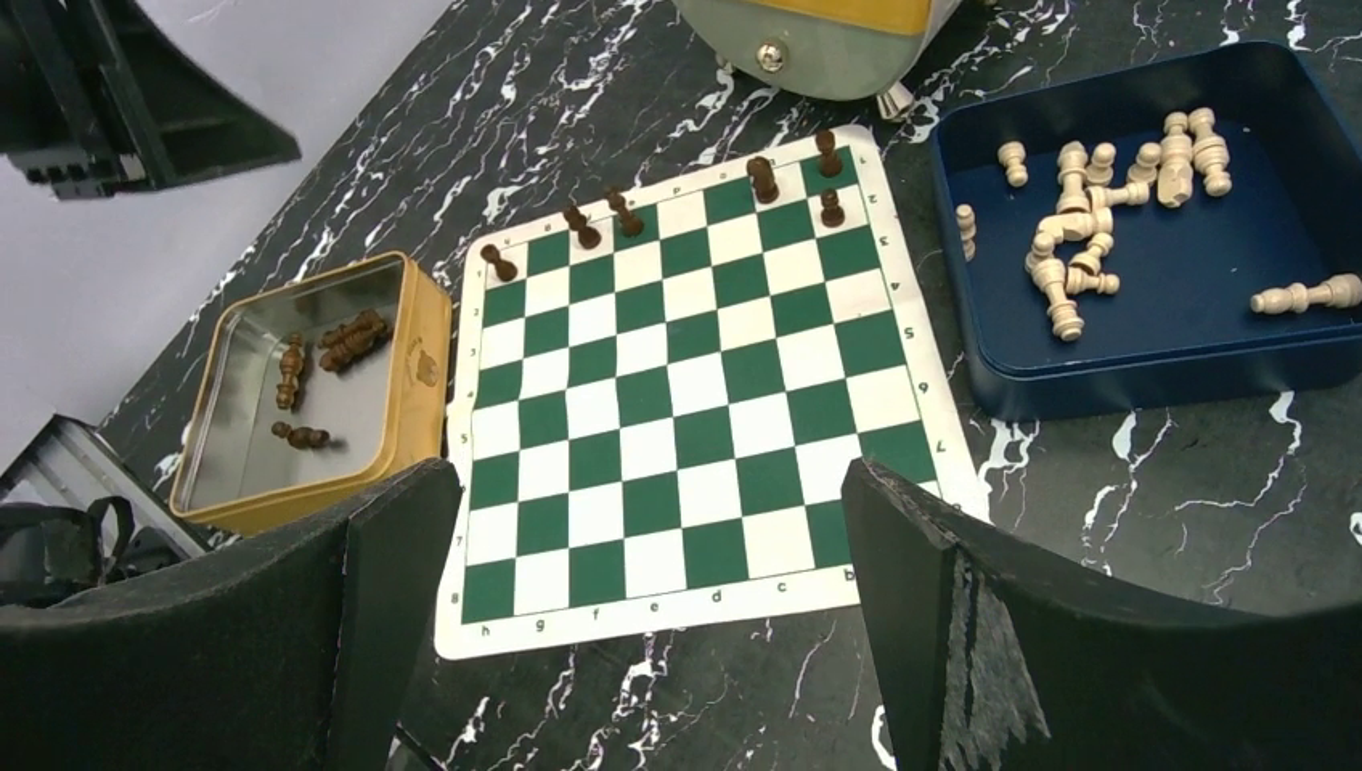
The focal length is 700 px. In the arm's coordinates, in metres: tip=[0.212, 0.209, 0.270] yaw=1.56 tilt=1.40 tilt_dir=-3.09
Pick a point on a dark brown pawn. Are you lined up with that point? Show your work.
Dark brown pawn: pixel (834, 216)
Where the gripper would land if lowered vertically: (830, 652)
Gap right in the image ≈ 0.038 m
Gap up in the image ≈ 0.275 m
Image right, in the arm's axes = (cos(yaw), sin(yaw)) = (cos(1.56), sin(1.56)) = (0.011, 1.000)
Image up, in the arm's axes = (-sin(yaw), cos(yaw)) = (-1.000, 0.011)
Move = gap right × image right + gap up × image up = 0.038 × (0.011, 1.000) + 0.275 × (-1.000, 0.011) = (-0.275, 0.041) m
New position = tip + move = (0.212, 0.209) + (-0.275, 0.041) = (-0.063, 0.250) m
Distance to move = √((-0.275)² + 0.041²) = 0.278 m
Lined up (within 0.02 m)? 0.278 ≥ 0.02, so no
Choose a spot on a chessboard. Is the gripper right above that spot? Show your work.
Chessboard: pixel (697, 360)
Where the gripper would land if lowered vertically: (830, 652)
Gap right in the image ≈ -0.064 m
Gap up in the image ≈ 0.186 m
Image right, in the arm's axes = (cos(yaw), sin(yaw)) = (cos(1.56), sin(1.56)) = (0.011, 1.000)
Image up, in the arm's axes = (-sin(yaw), cos(yaw)) = (-1.000, 0.011)
Move = gap right × image right + gap up × image up = -0.064 × (0.011, 1.000) + 0.186 × (-1.000, 0.011) = (-0.187, -0.062) m
New position = tip + move = (0.212, 0.209) + (-0.187, -0.062) = (0.025, 0.147) m
Distance to move = √((-0.187)² + (-0.062)²) = 0.197 m
Lined up (within 0.02 m)? 0.197 ≥ 0.02, so no
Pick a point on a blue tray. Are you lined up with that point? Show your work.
Blue tray: pixel (1260, 240)
Where the gripper would land if lowered vertically: (830, 652)
Gap right in the image ≈ 0.260 m
Gap up in the image ≈ 0.195 m
Image right, in the arm's axes = (cos(yaw), sin(yaw)) = (cos(1.56), sin(1.56)) = (0.011, 1.000)
Image up, in the arm's axes = (-sin(yaw), cos(yaw)) = (-1.000, 0.011)
Move = gap right × image right + gap up × image up = 0.260 × (0.011, 1.000) + 0.195 × (-1.000, 0.011) = (-0.192, 0.262) m
New position = tip + move = (0.212, 0.209) + (-0.192, 0.262) = (0.020, 0.471) m
Distance to move = √((-0.192)² + 0.262²) = 0.325 m
Lined up (within 0.02 m)? 0.325 ≥ 0.02, so no
